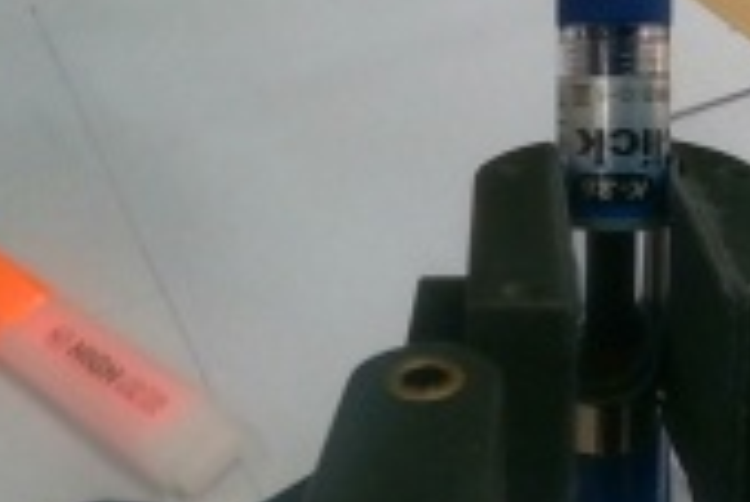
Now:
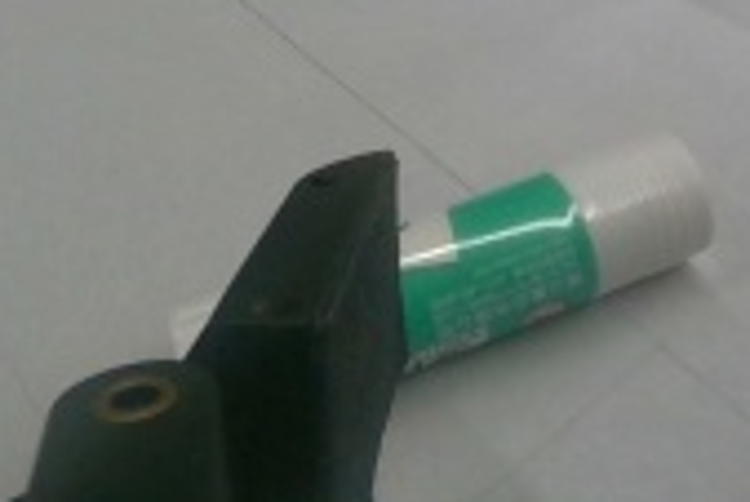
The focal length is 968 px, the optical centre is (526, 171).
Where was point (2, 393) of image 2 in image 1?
out of view
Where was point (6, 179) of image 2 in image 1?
out of view
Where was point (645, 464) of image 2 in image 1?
out of view
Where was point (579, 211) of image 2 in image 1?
out of view
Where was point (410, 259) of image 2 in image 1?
out of view
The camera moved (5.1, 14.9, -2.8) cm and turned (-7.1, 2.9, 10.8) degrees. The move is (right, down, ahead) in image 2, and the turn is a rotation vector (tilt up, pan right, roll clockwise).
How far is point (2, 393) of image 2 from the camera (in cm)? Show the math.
Same point in image 1: out of view, so can't triangulate
Estimated depth ≈ 17.5 cm
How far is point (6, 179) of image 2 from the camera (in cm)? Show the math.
Same point in image 1: out of view, so can't triangulate
Estimated depth ≈ 21.3 cm
